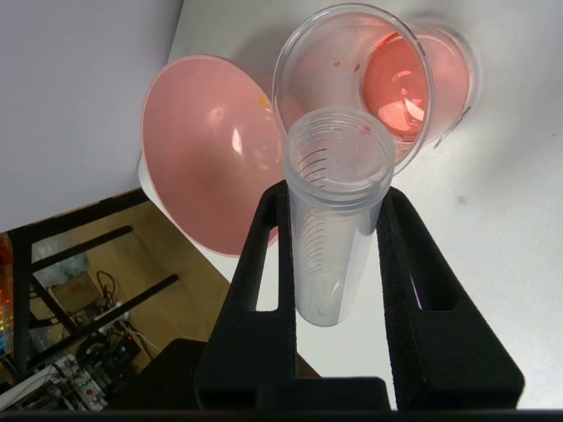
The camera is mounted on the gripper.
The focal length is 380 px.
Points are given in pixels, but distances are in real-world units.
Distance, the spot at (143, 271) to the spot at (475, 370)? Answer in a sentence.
The distance is about 84.5 in.
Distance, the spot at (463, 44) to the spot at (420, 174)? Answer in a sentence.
The distance is about 3.5 in.
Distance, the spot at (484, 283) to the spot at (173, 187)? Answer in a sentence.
The distance is about 10.2 in.
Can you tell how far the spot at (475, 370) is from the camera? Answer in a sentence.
It's 2.5 in away.
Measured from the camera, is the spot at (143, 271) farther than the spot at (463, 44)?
yes
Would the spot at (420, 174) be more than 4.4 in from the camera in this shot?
yes
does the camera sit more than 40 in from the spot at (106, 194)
no
